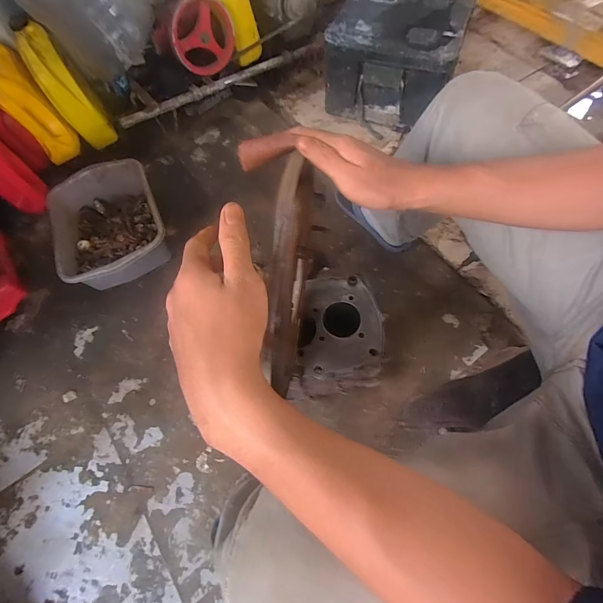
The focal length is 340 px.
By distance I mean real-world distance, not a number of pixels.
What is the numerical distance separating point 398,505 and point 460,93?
0.443 metres

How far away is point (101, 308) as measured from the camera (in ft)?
2.835

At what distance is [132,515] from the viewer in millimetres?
675

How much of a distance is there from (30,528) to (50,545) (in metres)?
0.056

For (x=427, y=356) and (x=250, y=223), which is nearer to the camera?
(x=427, y=356)

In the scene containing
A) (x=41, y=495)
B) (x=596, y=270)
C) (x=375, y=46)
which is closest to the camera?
(x=596, y=270)

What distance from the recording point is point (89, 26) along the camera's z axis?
814 mm

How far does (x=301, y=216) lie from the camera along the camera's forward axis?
12.70 inches

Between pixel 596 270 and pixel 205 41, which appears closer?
pixel 596 270

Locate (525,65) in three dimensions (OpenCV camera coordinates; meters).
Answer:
(0.795, -0.837, 1.179)

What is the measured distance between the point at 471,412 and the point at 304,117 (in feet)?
3.464

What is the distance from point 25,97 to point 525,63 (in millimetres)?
1593

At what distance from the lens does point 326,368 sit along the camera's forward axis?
52.5cm

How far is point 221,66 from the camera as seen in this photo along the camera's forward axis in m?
1.025

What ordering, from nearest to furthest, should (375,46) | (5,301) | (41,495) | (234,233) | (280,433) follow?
1. (280,433)
2. (234,233)
3. (41,495)
4. (5,301)
5. (375,46)

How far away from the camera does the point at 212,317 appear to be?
20.2cm

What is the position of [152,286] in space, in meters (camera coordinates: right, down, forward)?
(-0.391, -0.040, 0.880)

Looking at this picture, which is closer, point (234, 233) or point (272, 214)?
point (234, 233)

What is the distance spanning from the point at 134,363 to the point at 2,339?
1.151 ft

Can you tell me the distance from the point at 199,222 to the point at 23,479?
715 mm

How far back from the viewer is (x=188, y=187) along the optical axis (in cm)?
104.8

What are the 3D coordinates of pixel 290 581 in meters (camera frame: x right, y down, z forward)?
(-0.007, 0.178, 0.217)

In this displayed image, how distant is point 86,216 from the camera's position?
94.3 cm
